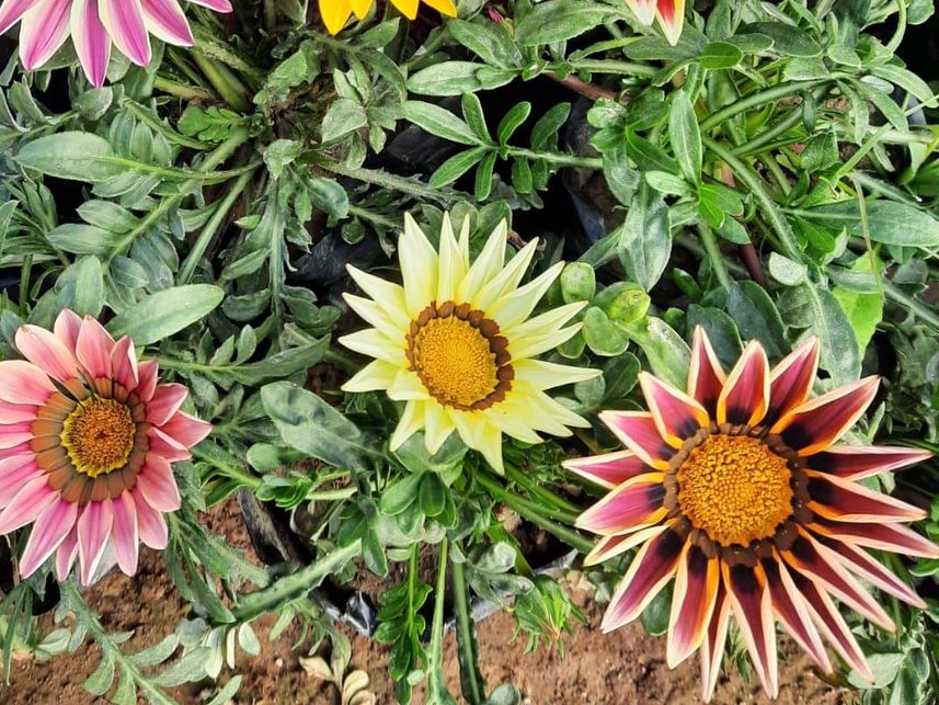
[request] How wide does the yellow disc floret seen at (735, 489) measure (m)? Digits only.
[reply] 0.027
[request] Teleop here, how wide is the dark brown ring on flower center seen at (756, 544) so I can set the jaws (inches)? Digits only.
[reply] 1.3
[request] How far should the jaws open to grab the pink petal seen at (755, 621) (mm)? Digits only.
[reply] 7
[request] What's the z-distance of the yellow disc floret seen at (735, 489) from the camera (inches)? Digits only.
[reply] 12.9
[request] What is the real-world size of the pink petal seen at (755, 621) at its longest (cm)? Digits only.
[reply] 2.9
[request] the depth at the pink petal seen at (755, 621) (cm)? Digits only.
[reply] 32.2
